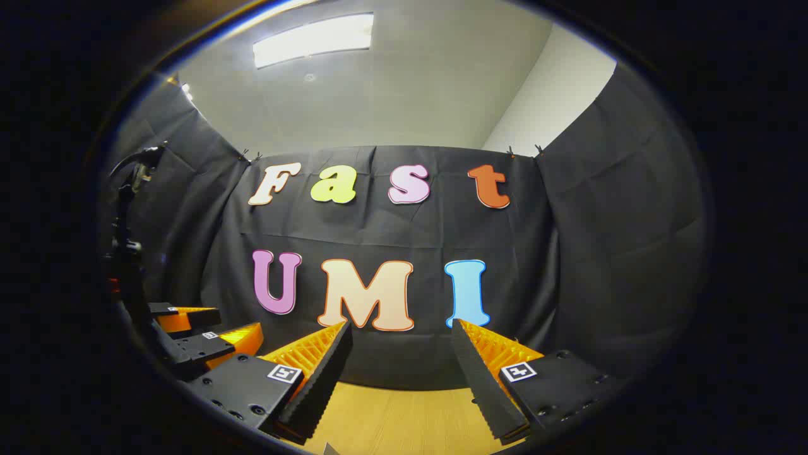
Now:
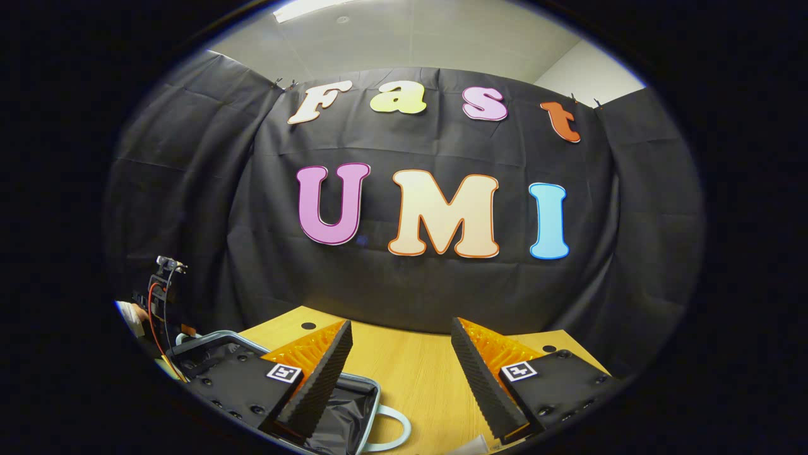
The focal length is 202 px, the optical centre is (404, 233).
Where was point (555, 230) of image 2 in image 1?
[473, 302]
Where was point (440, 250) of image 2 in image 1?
[360, 325]
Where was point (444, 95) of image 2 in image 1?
[374, 179]
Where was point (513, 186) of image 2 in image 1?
[429, 267]
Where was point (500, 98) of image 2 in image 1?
[424, 176]
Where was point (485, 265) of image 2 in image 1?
[402, 336]
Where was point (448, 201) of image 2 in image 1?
[365, 285]
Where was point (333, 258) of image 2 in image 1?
[280, 324]
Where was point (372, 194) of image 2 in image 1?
[305, 278]
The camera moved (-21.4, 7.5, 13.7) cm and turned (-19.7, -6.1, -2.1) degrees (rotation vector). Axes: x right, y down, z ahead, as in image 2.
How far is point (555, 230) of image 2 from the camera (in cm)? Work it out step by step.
In image 1: (473, 302)
Lens distortion: too large to triangulate
Estimated depth ≈ 58.6 cm
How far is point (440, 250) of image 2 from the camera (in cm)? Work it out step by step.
In image 1: (360, 325)
Lens distortion: too large to triangulate
Estimated depth ≈ 64.5 cm
